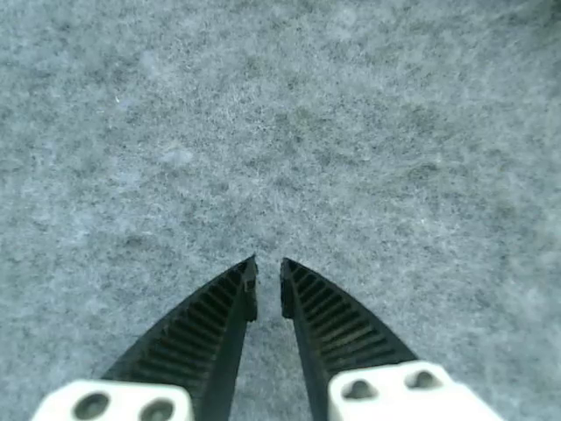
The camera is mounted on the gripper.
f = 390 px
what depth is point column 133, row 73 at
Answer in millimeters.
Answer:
141 mm
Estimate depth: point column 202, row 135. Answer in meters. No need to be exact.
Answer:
0.14 m
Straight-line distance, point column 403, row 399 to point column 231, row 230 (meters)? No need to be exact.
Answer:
0.08 m
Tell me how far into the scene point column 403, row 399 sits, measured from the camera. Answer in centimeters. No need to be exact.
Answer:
7 cm
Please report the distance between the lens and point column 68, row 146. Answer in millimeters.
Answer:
142 mm
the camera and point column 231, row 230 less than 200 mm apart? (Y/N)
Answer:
Y
